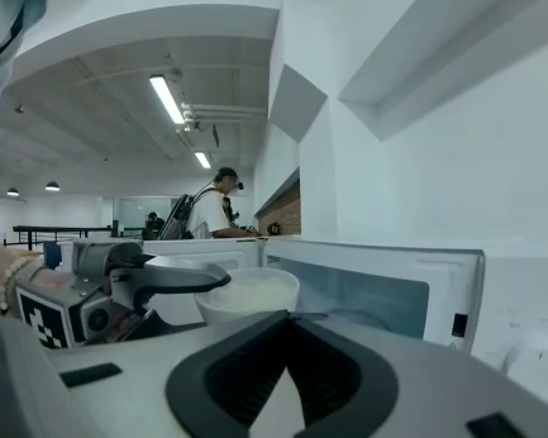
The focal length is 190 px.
Question: Camera-to-pixel x=276, y=213 range, in m? Answer in a sentence.
Answer: Pixel x=276, y=213 lies at roughly 2.48 m from the camera.

Question: Give me the depth of pixel x=251, y=266. [m] Answer in a sentence.
Answer: Pixel x=251, y=266 appears at a camera distance of 0.35 m.

Question: What's the camera depth reading for pixel x=200, y=181, in m? Answer in a sentence.
Answer: The estimated depth of pixel x=200, y=181 from the camera is 4.62 m.

Question: Give the depth of pixel x=360, y=90 relative to the camera. [m] Answer in a sentence.
Answer: The distance from the camera to pixel x=360, y=90 comes out to 0.50 m.

Question: How far is pixel x=165, y=61 from where the picture was taken, in m? Answer in a sentence.
Answer: Pixel x=165, y=61 sits 1.81 m from the camera.

Question: Estimate depth: pixel x=418, y=208. [m] Answer in a sentence.
Answer: Pixel x=418, y=208 has a depth from the camera of 0.43 m.

Question: distance camera pixel x=242, y=161
[m] Answer in a sentence.
Answer: The camera is separated from pixel x=242, y=161 by 4.55 m.

